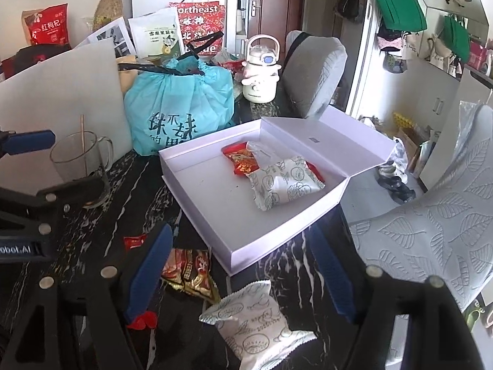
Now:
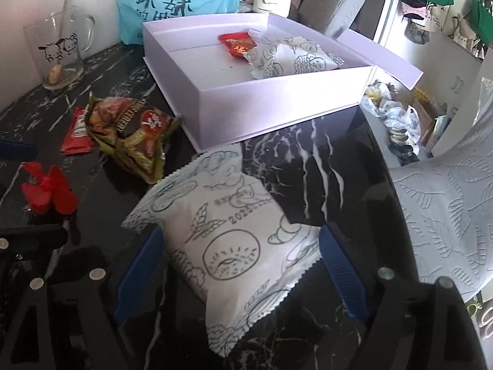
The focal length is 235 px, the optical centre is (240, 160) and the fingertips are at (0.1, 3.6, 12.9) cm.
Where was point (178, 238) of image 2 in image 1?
[231, 331]
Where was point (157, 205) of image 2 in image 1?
[221, 314]
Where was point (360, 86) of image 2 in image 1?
[339, 195]
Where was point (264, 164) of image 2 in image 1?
[272, 277]
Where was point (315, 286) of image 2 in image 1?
[308, 345]
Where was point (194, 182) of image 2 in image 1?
[242, 305]
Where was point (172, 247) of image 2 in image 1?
[227, 334]
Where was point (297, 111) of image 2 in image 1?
[292, 232]
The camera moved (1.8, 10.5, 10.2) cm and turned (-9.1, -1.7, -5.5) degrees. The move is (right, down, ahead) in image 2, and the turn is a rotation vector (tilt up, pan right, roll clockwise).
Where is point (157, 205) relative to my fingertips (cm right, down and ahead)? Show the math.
Match in image 1: (221, 314)
Lens distortion: too large to triangulate
Depth ≈ 12.6 cm
Right of the camera ≈ -4.7 cm
Down from the camera ≈ 2.5 cm
Offset = (right, down, depth) − fingertips = (-4.7, 2.5, 12.6) − (0.1, 3.6, 12.9) = (-4.8, -1.1, -0.3) cm
Between the fingers? maybe
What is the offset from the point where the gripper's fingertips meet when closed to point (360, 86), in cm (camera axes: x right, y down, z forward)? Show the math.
Match in image 1: (339, 195)
Lens distortion: too large to triangulate
Depth ≈ 25.4 cm
Right of the camera ≈ 14.9 cm
Down from the camera ≈ -9.2 cm
Offset = (right, down, depth) − fingertips = (14.9, -9.2, 25.4) − (0.1, 3.6, 12.9) = (14.8, -12.8, 12.5) cm
Between the fingers? no
